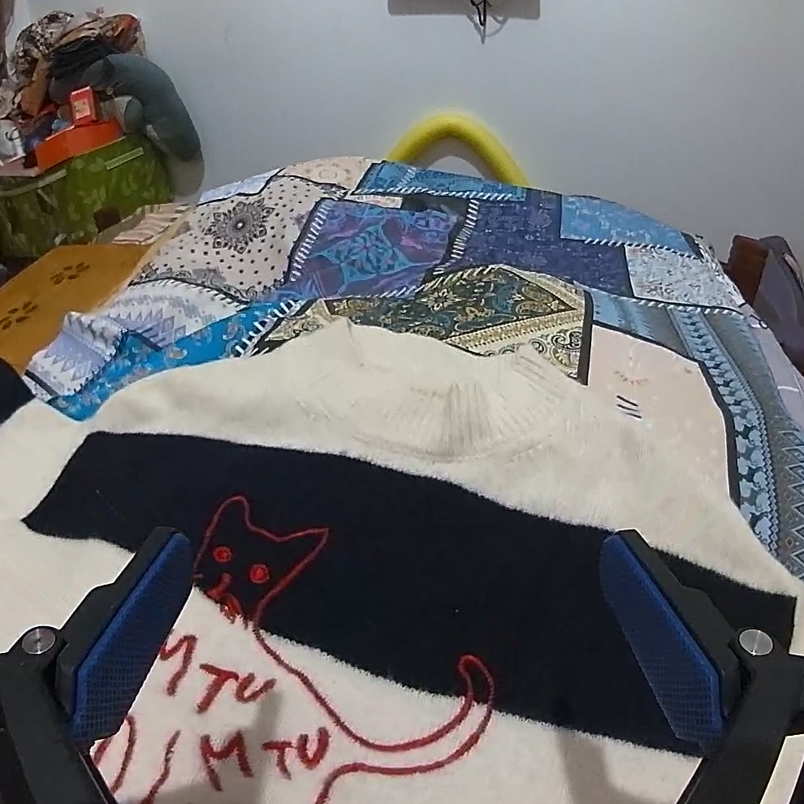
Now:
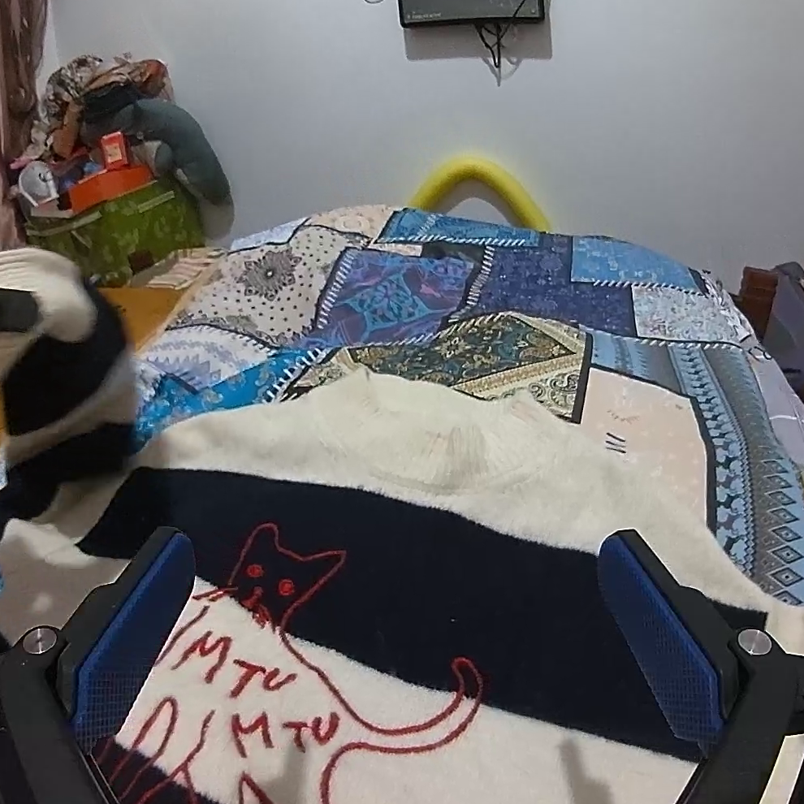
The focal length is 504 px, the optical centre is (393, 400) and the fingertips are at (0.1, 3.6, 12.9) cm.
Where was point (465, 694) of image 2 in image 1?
[475, 699]
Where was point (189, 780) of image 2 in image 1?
out of view
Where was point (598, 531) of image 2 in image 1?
[615, 507]
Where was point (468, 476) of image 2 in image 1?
[469, 441]
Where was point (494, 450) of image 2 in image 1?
[498, 411]
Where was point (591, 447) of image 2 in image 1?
[604, 410]
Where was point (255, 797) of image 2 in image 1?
out of view
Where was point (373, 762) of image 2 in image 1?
[372, 787]
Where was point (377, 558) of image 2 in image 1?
[365, 537]
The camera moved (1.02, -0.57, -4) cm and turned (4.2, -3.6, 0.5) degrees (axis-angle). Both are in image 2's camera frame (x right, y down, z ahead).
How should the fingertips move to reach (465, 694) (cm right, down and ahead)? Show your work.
In image 1: (475, 699)
Lens distortion: large, but it mostly cancels out here
Without the rotation = (475, 699) rotated by (-4.2, 3.6, -0.5) degrees = (516, 755)
Shift in y = 755 - 694 = 61 px
Pixels from centre = 755 - 400 = 355 px
Depth = (focal length * move down - pixels from centre * move ahead) / shift = (504 * (-0.57) - 355 * (-4)) / 61 = (-287.28 - (-1420)) / 61 = 1132.72 / 61 = 18.6 cm
Right of the camera ≈ 3.0 cm
Down from the camera ≈ 12.5 cm
From the fingertips = (right, down, depth) - fingertips = (3.0, 12.5, 18.6) - (0.1, 3.6, 12.9) = (2.9, 8.9, 5.7) cm
Between the fingers? no
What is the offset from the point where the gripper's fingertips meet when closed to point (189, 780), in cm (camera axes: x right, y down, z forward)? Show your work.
In image 1: out of view, so can't triangulate
Estimated depth ≈ 13.2 cm
Right of the camera ≈ -7.4 cm
Down from the camera ≈ 13.8 cm
From the fingertips = (right, down, depth) - fingertips = (-7.4, 13.8, 13.2) - (0.1, 3.6, 12.9) = (-7.5, 10.2, 0.3) cm
Between the fingers? no
